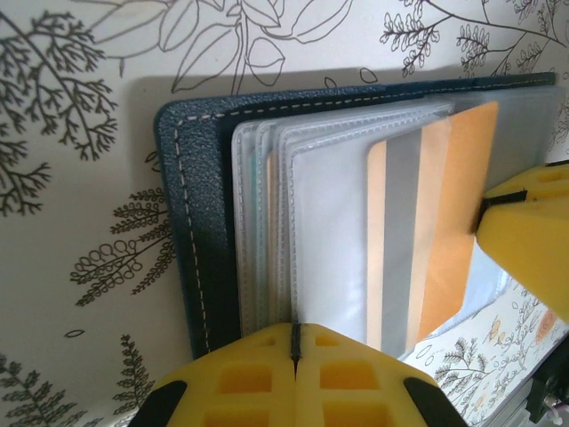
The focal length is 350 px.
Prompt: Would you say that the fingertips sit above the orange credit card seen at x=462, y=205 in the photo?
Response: Nope.

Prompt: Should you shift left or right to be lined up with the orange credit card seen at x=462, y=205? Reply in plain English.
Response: I'm going with right.

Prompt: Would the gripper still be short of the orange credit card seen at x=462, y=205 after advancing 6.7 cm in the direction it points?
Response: Nope

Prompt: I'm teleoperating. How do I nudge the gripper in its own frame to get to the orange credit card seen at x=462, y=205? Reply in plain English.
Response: Move 5.6 cm right, 2.5 cm up and 3.5 cm forward.

